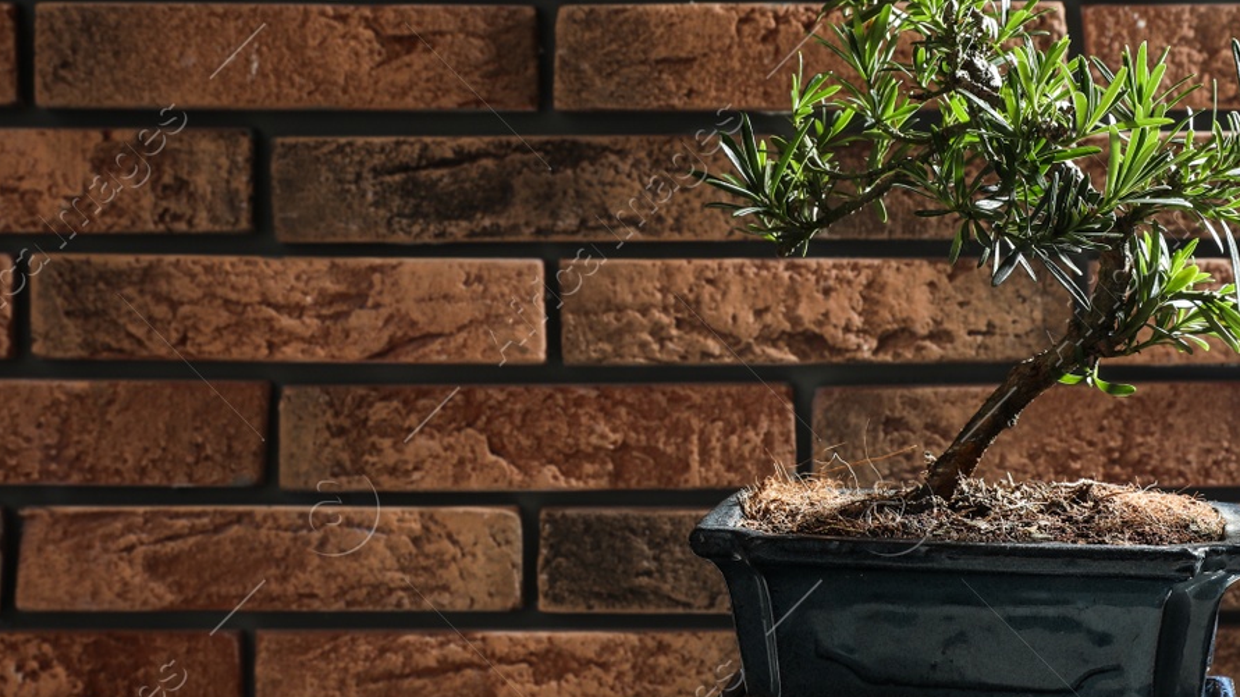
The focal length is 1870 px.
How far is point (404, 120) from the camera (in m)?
0.909
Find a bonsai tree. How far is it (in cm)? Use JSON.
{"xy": [1034, 98], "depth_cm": 64.5}
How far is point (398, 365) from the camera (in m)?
0.911
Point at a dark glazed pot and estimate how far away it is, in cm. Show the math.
Position in the image: (979, 625)
Edges: (734, 612), (1211, 639)
Apparent span = sqrt((1211 - 734)**2 + (639 - 612)**2) = 478 px
True span ~ 16.4 cm
Depth = focal length * true span / apparent span = 1870 * 16.4 / 478 = 64.2 cm
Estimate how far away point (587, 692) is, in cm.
90.4
